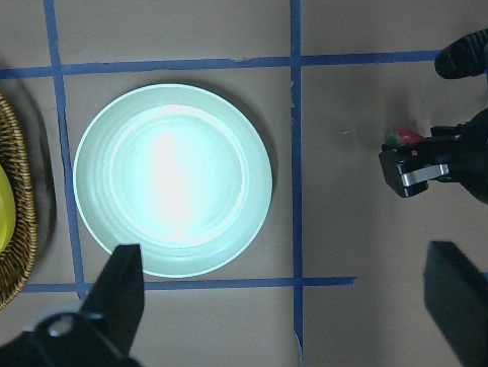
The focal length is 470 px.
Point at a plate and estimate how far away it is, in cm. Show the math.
Location: (172, 176)
Endpoints: (84, 135), (261, 224)
Size in pixels = √((261 − 84)² + (224 − 135)²) = 198 px
Real size ≈ 19.6 cm
Distance from the camera = focal length × real size / size in pixels = 470 × 19.6 / 198 = 46.5 cm
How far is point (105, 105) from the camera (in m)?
0.478
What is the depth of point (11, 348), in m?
0.101
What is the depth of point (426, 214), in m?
0.497
